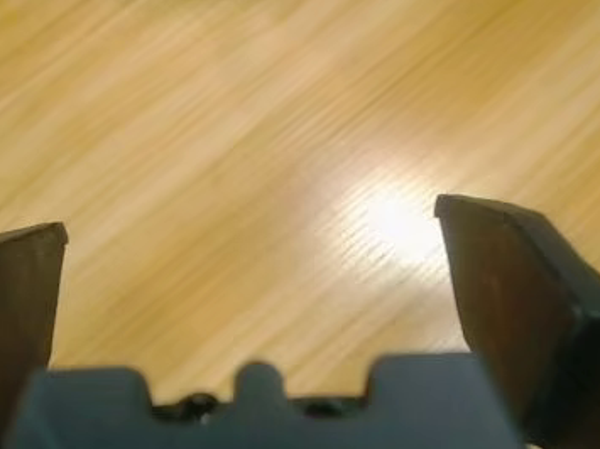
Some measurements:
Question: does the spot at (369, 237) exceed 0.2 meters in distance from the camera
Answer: yes

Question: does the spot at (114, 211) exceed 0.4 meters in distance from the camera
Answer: no

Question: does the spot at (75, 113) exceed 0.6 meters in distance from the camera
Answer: no

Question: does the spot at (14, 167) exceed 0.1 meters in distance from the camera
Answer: yes

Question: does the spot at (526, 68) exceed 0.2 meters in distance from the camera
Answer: yes

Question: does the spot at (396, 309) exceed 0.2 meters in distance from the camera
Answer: yes

